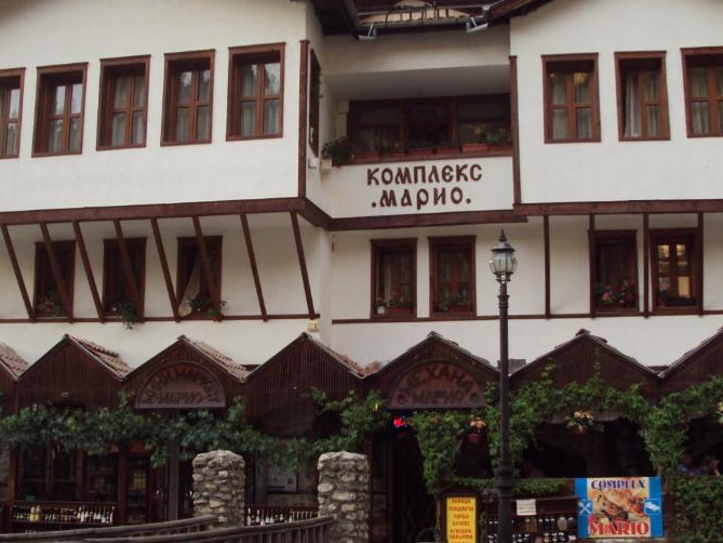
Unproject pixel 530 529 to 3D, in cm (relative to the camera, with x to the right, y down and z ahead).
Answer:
(259, 397, 1742)

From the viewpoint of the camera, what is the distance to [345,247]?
22067 millimetres

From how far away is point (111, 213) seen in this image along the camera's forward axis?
67.6 ft

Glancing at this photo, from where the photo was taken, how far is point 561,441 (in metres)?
20.5

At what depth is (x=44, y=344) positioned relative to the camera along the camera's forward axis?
2191 centimetres

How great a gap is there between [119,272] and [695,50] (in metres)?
11.6

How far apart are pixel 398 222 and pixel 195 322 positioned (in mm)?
4357

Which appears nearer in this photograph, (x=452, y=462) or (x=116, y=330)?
(x=452, y=462)

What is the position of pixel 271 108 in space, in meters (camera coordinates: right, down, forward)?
(-1.66, -3.00, 20.73)

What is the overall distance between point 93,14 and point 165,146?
3282 mm

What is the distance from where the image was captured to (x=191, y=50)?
21.1 meters

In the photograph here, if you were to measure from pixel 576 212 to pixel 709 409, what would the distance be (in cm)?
413

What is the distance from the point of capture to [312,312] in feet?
68.3

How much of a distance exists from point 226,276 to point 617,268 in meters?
7.39

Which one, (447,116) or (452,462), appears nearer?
(452,462)

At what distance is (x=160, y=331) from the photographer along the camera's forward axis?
2146 cm

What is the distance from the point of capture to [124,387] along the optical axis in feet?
64.4

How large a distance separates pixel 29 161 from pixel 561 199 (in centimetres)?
995

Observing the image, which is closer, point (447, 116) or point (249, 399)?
point (249, 399)

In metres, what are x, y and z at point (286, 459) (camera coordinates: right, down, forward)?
(-1.27, 3.18, 19.00)

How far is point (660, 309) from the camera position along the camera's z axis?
67.5 feet
